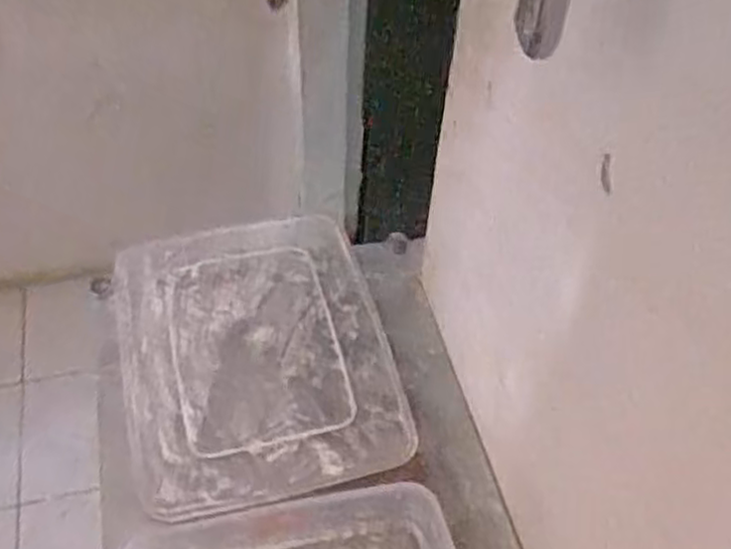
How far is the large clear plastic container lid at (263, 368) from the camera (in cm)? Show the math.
Endpoints: (122, 390), (387, 338)
True size ≈ 29.8 cm
Apparent size = √((387 − 122)² + (390 − 338)²) = 270 px
Focal length ≈ 760 px
Distance from the camera = focal length × true size ÷ apparent size = 760 × 29.8 ÷ 270 = 83.9 cm
